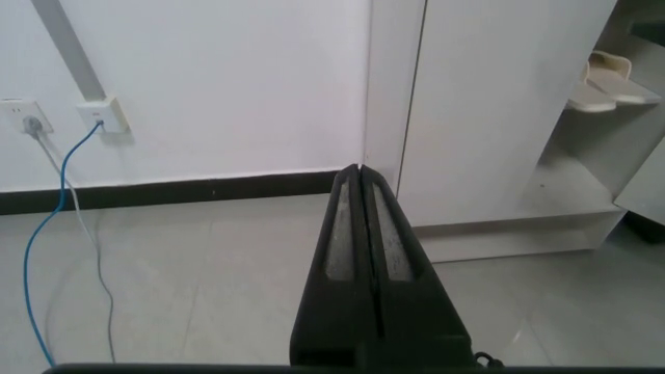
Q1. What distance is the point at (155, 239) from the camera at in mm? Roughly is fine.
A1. 750 millimeters

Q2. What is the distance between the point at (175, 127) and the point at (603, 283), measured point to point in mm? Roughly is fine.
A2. 930 millimeters

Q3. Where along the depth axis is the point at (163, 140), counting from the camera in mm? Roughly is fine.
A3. 718 millimeters

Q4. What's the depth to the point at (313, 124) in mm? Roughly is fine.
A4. 727 millimeters

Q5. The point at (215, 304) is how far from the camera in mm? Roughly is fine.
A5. 642 millimeters

